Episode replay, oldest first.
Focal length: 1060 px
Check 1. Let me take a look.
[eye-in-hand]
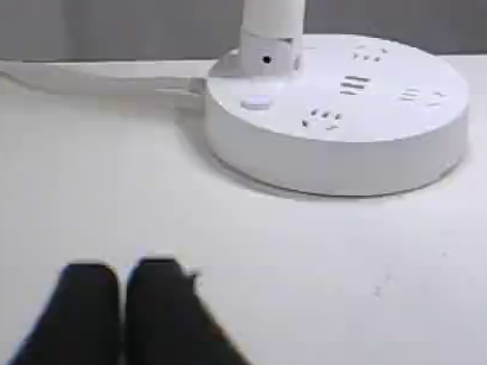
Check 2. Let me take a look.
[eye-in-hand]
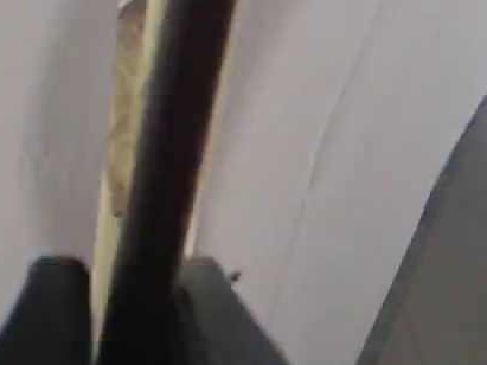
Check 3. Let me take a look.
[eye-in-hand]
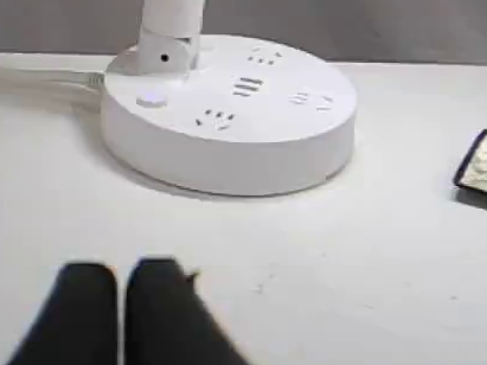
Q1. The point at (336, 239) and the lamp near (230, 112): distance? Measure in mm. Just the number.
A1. 89

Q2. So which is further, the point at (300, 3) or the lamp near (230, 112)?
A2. point at (300, 3)

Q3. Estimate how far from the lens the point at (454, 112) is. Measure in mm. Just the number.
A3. 679

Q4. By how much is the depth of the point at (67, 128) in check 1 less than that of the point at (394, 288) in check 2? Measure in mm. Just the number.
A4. 1421

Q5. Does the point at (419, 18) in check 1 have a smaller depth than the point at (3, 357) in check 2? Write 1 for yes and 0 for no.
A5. 0

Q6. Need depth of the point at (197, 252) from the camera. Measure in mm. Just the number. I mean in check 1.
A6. 514

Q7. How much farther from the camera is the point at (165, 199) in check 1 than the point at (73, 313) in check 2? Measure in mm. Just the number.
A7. 456

